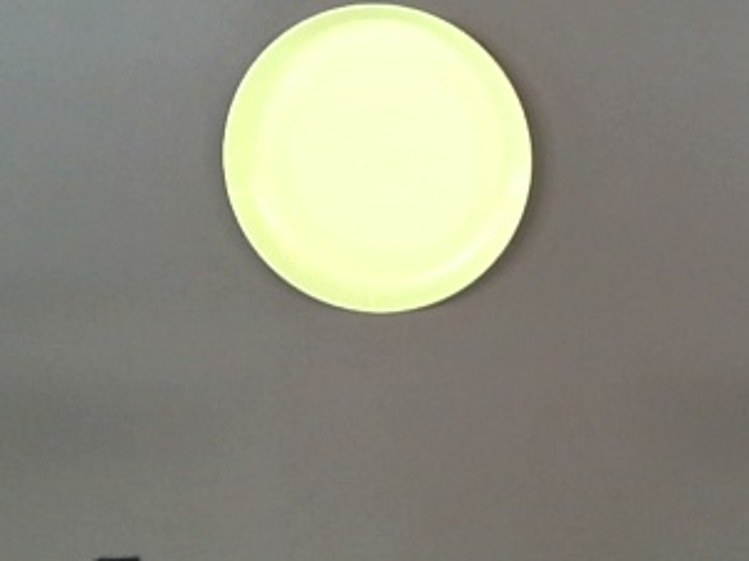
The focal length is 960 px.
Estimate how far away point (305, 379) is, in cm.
61.9
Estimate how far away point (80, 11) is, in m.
0.583
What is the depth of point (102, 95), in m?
0.591
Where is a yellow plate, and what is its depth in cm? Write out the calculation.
Position in the image: (376, 159)
Endpoints: (223, 158), (532, 158)
Apparent size = 532 - 223 = 309 px
Real size ~ 18.7 cm
Depth = focal length * real size / apparent size = 960 * 18.7 / 309 = 58.1 cm
